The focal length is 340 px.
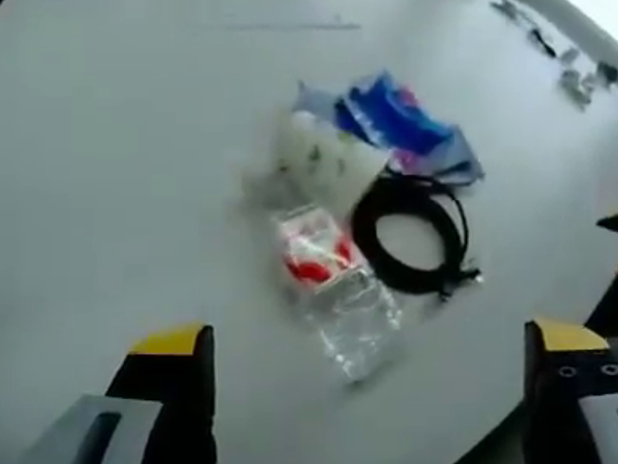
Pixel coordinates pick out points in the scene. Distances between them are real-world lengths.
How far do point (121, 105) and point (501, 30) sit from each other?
1.017m

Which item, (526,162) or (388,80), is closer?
(388,80)

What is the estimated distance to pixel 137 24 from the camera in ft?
1.249

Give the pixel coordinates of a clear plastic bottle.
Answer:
(334, 283)

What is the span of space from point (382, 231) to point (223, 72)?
0.262m

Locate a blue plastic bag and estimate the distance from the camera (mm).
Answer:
[402, 124], 330 mm

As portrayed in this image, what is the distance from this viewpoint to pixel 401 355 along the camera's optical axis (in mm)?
246

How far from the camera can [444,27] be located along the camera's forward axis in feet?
2.018

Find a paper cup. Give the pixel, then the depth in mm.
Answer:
(323,156), 246 mm

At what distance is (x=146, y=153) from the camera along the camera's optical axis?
0.285m

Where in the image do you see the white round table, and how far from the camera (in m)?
(102,112), 0.295 m

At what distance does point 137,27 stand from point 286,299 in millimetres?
429

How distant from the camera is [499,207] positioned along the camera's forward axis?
0.352 meters

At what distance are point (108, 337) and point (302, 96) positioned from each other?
0.287m

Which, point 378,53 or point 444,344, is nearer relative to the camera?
point 444,344

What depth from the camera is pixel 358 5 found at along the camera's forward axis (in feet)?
1.831

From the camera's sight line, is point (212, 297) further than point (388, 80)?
No

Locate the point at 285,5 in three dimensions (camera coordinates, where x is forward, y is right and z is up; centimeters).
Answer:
(49.0, -5.4, 38.6)

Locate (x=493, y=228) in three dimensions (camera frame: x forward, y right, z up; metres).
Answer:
(0.334, 0.202, 0.000)

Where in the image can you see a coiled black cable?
[410, 235]

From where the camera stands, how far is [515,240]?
332mm

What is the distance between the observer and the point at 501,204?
35.7cm
